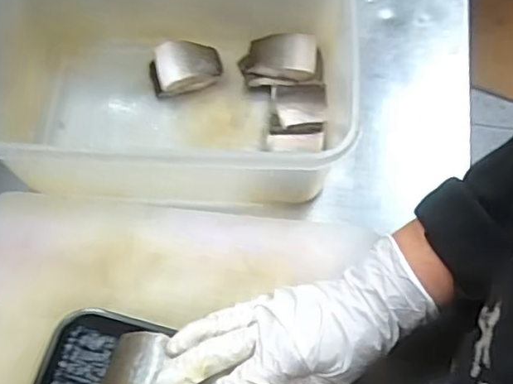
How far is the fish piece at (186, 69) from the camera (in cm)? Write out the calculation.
Endpoints: (149, 69), (223, 69)
True span ≈ 7.1 cm
Apparent span = 223 - 149 = 74 px
Focal length ≈ 580 px
Depth = focal length * true span / apparent span = 580 * 7.1 / 74 = 55.6 cm
